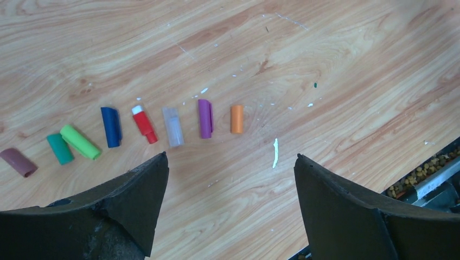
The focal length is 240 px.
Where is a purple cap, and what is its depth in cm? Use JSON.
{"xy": [205, 105], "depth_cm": 24.8}
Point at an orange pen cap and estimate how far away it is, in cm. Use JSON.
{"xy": [237, 108], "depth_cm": 25.6}
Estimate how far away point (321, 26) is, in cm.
28.8
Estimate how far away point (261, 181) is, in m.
0.263
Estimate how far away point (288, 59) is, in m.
0.278
